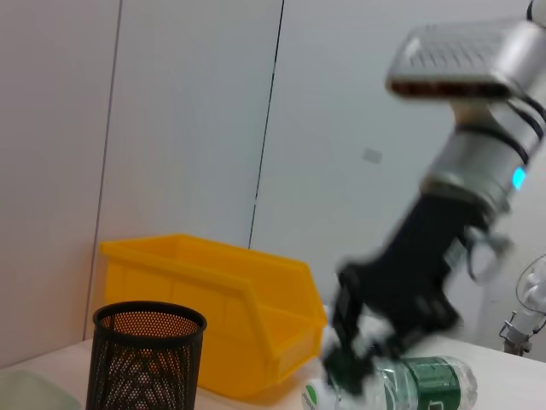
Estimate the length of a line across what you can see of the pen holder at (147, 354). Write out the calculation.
Real size ≈ 7.5 cm
Opposite edges: (91, 353), (199, 362)
Size in the image = √((199 - 91)² + (362 - 353)²) = 108 px
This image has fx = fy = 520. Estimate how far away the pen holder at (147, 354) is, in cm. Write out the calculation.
Distance = focal length · real size / size in the image = 520 · 7.5 / 108 = 36.1 cm
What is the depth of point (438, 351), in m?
0.719
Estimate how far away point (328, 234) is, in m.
0.905
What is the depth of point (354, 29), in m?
0.873
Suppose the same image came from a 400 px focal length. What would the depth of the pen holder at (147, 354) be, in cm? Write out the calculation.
Distance = focal length · real size / size in the image = 400 · 7.5 / 108 = 27.8 cm
